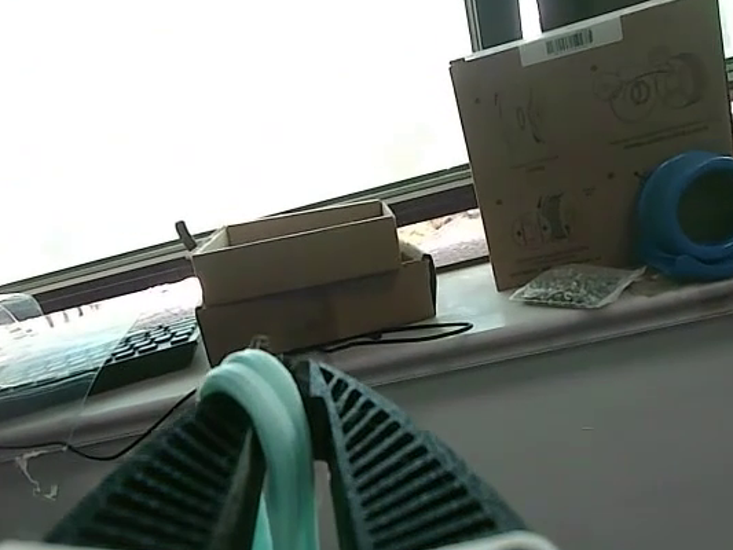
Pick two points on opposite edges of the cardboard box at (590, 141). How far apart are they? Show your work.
Physical size: about 18.6 cm
Endpoints: (472, 167), (729, 112)
Size in pixels = sqrt((729 - 472)^2 + (167 - 112)^2) = 263 px
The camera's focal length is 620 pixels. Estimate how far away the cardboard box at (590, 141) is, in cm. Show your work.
Distance from the camera = focal length * physical size / size in pixels = 620 * 18.6 / 263 = 43.8 cm
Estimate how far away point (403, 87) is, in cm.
78.8
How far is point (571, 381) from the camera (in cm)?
44.4
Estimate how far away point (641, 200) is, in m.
0.473
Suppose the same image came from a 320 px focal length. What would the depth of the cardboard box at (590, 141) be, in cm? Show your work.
Distance from the camera = focal length * physical size / size in pixels = 320 * 18.6 / 263 = 22.6 cm
